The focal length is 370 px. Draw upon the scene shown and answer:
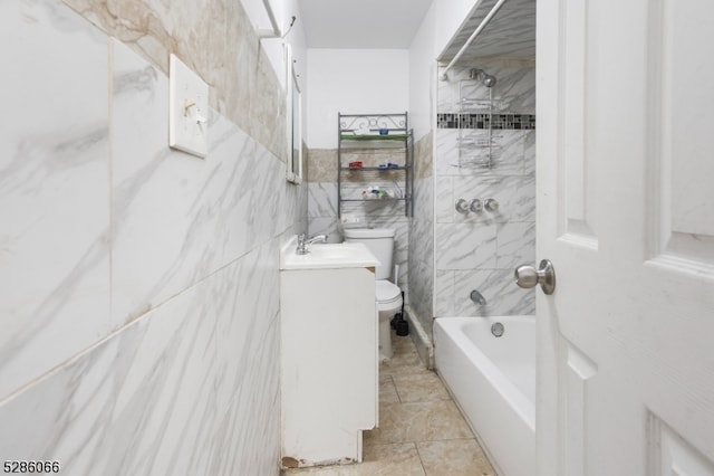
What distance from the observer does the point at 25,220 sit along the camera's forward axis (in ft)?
0.95

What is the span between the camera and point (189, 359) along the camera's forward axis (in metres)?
0.62

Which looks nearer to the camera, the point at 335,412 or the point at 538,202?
the point at 538,202

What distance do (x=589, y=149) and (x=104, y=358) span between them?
0.76 meters

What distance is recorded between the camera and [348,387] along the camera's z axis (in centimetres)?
154

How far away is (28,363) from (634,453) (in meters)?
0.71

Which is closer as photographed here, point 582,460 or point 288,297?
point 582,460

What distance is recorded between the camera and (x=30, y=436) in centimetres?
30

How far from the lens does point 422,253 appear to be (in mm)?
2711

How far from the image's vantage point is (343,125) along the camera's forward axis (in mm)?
3121

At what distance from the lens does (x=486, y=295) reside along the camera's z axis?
2412 mm

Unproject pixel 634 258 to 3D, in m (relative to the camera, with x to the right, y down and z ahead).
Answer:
(0.39, 0.03, 0.52)

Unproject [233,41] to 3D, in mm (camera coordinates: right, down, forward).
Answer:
(-289, -459, 878)

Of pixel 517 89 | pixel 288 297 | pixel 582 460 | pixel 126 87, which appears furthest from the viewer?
pixel 517 89

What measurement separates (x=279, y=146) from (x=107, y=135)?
117cm

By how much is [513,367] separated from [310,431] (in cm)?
134

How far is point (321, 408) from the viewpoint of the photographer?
5.06 feet

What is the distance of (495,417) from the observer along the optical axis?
4.98 feet

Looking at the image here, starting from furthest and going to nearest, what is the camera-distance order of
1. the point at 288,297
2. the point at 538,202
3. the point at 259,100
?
the point at 288,297 → the point at 259,100 → the point at 538,202

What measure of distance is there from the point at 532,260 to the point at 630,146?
2.03m

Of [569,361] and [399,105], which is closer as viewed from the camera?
[569,361]

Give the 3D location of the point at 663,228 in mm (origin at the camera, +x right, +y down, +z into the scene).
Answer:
(394, -12, 482)

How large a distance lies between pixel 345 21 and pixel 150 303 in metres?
2.71
